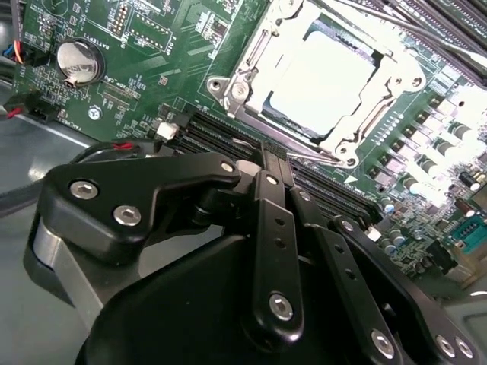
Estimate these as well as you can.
[request] If this photo were flipped left-to-right, on which side would the green circuit board located at (152,75) appear, right or left?
[reply] Right.
[request] If one sentence says the round silvery coin battery located at (78,62) is not left of centre and another says the round silvery coin battery located at (78,62) is not right of centre, which sentence is correct, the first or the second?
[reply] The second.
